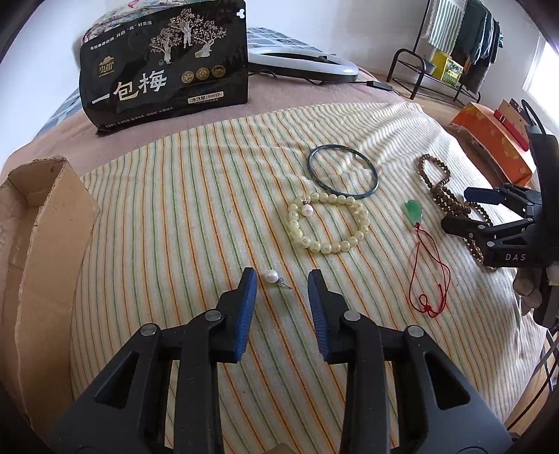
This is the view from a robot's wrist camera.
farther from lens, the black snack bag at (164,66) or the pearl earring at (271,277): The black snack bag
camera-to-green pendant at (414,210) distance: 18 centimeters
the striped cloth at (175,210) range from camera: 15 centimeters
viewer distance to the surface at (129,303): 11 centimeters
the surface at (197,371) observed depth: 5 centimeters
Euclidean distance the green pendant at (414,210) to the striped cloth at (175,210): 21 centimeters
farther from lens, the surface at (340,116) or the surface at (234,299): The surface at (340,116)
